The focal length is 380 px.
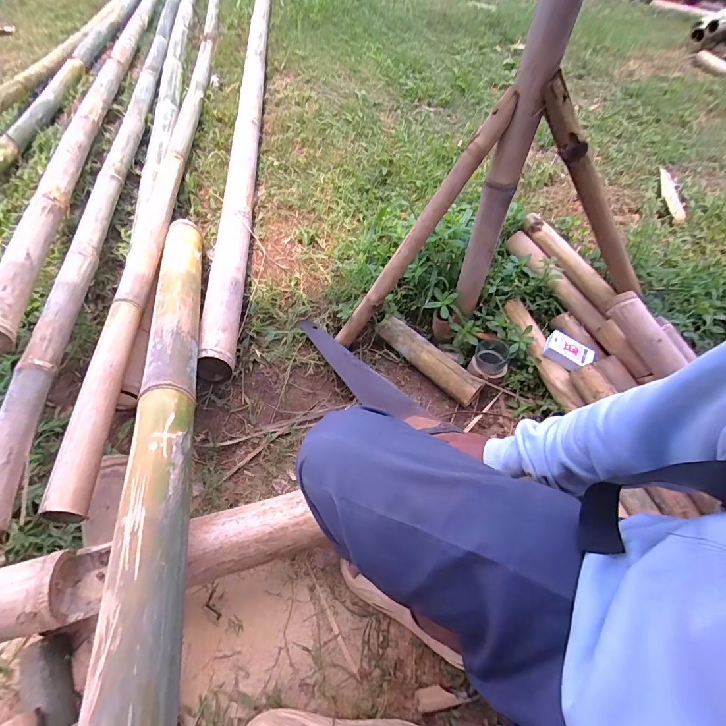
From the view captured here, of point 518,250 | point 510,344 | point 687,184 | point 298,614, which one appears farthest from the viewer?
point 687,184

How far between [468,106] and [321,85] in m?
0.59

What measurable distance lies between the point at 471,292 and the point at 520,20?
1459 mm

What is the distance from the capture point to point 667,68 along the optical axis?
137.3cm

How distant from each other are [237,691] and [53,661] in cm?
25.7

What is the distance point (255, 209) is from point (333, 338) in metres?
0.51

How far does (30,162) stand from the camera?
43.89 inches

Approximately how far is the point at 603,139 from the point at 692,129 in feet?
1.01

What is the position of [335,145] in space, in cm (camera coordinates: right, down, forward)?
(-9.1, -72.4, 126.7)

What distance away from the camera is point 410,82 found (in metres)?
1.46

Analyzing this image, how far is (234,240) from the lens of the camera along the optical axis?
97.3 centimetres

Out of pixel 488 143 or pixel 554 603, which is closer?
pixel 554 603

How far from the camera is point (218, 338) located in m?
0.76

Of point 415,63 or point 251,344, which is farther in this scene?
point 415,63

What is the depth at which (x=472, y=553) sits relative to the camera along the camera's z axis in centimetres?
33.5

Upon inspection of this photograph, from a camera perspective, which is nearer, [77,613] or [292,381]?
[77,613]

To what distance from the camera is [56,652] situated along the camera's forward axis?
0.54 m

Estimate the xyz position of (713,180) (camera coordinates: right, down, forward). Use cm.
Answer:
(104.0, -54.2, 112.6)

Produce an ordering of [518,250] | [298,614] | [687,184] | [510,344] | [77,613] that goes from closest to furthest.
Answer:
[77,613] < [298,614] < [510,344] < [518,250] < [687,184]

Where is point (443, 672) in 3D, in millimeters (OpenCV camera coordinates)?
(123, 475, 582)

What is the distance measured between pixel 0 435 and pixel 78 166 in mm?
816

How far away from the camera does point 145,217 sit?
102.7 cm

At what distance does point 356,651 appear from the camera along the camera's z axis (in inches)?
23.15
